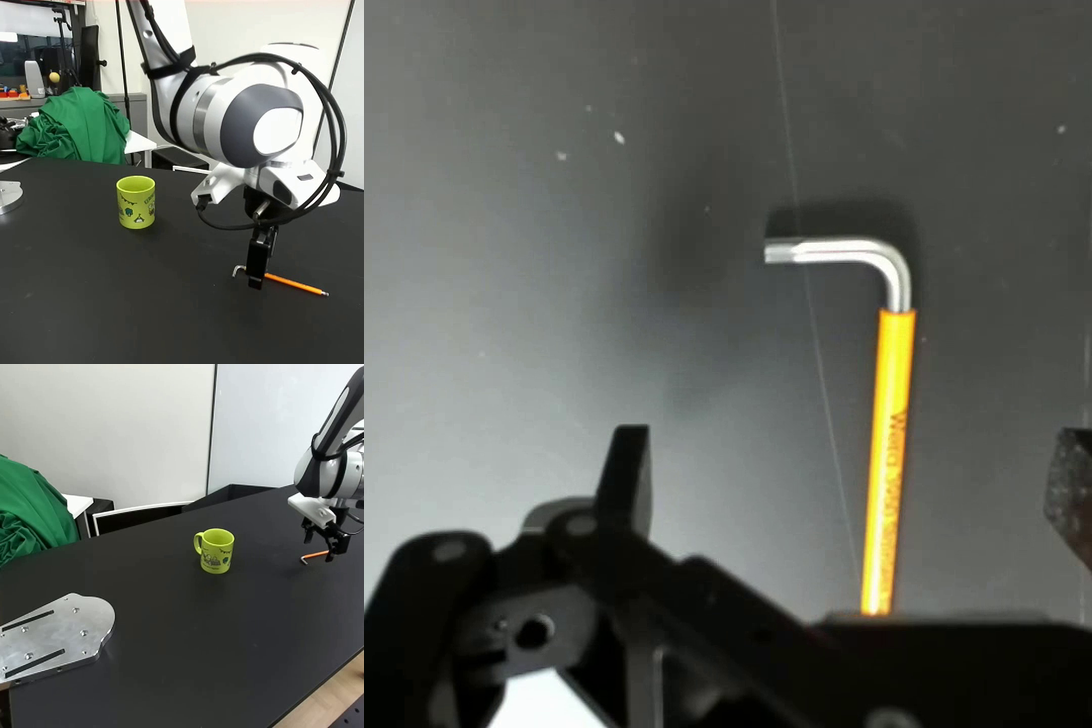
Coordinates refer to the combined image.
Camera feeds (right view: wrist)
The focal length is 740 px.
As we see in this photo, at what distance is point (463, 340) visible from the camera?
6.81 inches

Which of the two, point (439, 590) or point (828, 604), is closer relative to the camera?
point (439, 590)

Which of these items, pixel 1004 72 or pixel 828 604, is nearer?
pixel 1004 72

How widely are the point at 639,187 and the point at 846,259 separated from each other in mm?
49

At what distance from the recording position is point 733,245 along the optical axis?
6.61 inches

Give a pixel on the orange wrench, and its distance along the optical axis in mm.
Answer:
[890, 435], 183 mm

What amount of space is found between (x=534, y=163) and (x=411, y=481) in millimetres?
87

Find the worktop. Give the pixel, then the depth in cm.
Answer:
(369, 305), 16.9 cm

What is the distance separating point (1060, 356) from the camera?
7.17 inches

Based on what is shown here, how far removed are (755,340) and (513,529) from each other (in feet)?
0.266

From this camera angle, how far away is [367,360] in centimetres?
17.4

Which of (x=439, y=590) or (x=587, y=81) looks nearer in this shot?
(x=439, y=590)

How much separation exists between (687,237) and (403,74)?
2.64 inches

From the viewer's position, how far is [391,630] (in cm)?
9.0

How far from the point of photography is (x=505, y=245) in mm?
165

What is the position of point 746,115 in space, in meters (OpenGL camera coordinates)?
(0.004, 0.053, -0.158)

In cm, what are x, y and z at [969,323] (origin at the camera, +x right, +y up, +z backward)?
(5.7, 1.0, -17.8)

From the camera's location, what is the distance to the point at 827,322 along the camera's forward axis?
0.176m

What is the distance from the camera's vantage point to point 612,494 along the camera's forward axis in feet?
0.417
